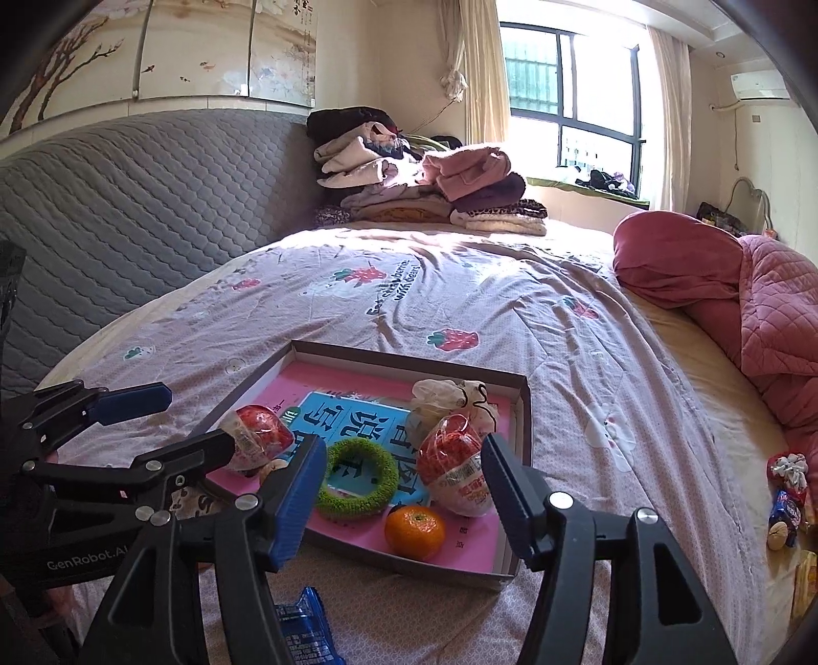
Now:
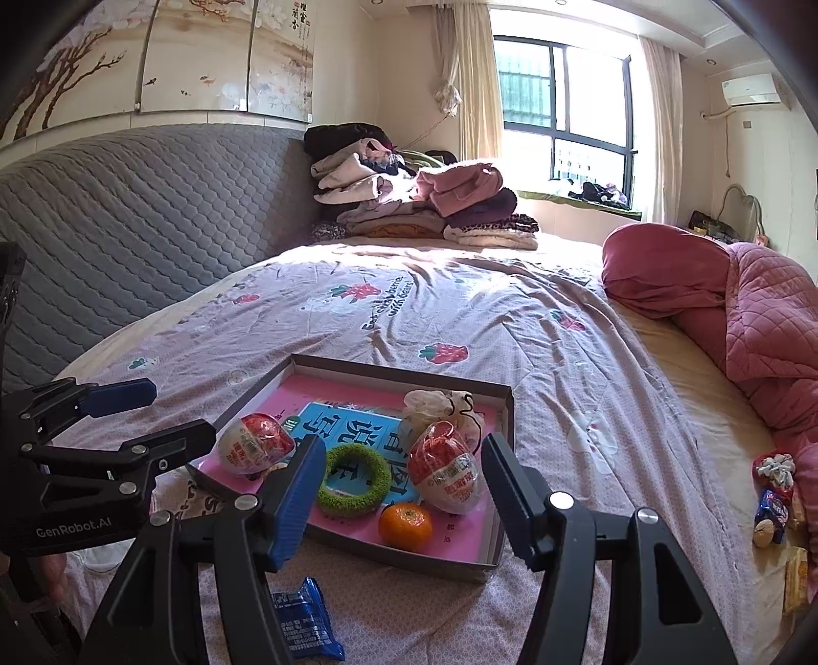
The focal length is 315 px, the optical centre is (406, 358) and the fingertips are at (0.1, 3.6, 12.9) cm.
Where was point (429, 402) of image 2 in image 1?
[439, 393]
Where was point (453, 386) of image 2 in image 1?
[464, 376]
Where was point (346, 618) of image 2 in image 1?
[349, 630]
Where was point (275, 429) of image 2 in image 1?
[273, 422]
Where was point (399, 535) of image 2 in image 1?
[407, 543]
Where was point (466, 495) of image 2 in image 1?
[481, 497]
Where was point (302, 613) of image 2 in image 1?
[301, 627]
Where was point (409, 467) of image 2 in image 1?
[418, 465]
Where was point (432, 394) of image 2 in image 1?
[443, 384]
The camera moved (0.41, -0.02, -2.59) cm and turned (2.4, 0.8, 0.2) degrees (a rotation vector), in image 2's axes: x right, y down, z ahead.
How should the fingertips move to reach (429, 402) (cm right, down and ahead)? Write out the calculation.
Match in image 1: (439, 393)
Lens distortion: small
With the camera's turn undone = (439, 393) rotated by (-2.4, -0.8, -0.2) degrees = (435, 406)
Disparity in x = 435 − 429 = 6 px, too small to triangulate
Estimated depth ≈ 30.2 cm
Right of the camera = (x − centre x) × depth / focal length = (429 − 406) × 30.2 / 315 = 2.2 cm
Down from the camera = (y − centre y) × depth / focal length = (402 − 358) × 30.2 / 315 = 4.2 cm
From the fingertips = (right, down, depth) − fingertips = (2.2, 4.2, 30.2) − (0.1, 3.6, 12.9) = (2.1, 0.6, 17.3) cm
Would closing now pinch that exact spot? no
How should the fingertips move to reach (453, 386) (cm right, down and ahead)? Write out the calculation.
Match in image 1: (464, 376)
Lens distortion: small
With the camera's turn undone = (464, 376) rotated by (-2.4, -0.8, -0.2) degrees = (460, 389)
Disparity in x = 460 − 453 = 7 px, too small to triangulate
Estimated depth ≈ 37.4 cm
Right of the camera ≈ 5.7 cm
Down from the camera ≈ 3.5 cm
From the fingertips = (right, down, depth) − fingertips = (5.7, 3.5, 37.4) − (0.1, 3.6, 12.9) = (5.6, -0.1, 24.5) cm
Would closing now pinch that exact spot? no
